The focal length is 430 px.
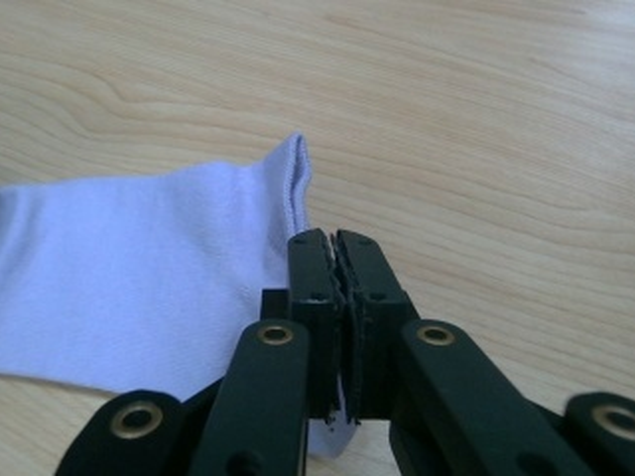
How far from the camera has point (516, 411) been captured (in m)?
0.056

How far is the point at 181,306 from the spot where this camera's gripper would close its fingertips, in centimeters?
5.2

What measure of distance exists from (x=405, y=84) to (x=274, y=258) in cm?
13.0

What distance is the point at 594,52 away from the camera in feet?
0.786

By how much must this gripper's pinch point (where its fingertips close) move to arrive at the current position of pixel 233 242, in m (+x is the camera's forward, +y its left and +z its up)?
(0.032, 0.030, 0.005)

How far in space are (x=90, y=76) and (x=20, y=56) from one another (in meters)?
0.048

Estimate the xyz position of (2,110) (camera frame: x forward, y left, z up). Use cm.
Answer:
(20.6, 15.8, 6.5)

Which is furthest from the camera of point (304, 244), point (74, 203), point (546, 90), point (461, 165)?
point (546, 90)

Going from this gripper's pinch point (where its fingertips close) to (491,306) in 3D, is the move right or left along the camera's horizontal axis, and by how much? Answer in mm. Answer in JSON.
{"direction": "right", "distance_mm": 60}

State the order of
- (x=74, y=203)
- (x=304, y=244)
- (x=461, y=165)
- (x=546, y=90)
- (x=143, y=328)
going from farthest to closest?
(x=546, y=90) > (x=461, y=165) > (x=74, y=203) > (x=143, y=328) > (x=304, y=244)

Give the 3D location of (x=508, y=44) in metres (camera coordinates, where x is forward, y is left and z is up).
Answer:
(0.242, -0.105, 0.106)

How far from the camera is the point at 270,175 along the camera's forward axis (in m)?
0.166

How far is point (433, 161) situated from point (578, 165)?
0.063 meters

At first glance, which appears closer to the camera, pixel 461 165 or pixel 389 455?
pixel 389 455

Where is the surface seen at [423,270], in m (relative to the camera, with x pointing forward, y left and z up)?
(0.164, -0.039, -0.012)

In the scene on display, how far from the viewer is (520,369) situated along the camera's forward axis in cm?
14.5

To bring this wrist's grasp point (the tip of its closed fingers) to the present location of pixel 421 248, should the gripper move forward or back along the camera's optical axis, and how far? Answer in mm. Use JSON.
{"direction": "forward", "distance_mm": 57}

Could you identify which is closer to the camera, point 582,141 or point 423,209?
point 423,209

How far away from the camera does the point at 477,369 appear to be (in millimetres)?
64

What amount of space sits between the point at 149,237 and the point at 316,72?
0.126m

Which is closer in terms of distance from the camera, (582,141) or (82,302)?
(82,302)

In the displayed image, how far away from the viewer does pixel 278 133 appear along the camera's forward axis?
20.1 centimetres

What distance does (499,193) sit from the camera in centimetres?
18.5

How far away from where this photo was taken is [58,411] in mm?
129

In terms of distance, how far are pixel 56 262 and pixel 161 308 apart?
0.169 feet

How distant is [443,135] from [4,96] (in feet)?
0.725

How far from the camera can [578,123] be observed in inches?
8.23
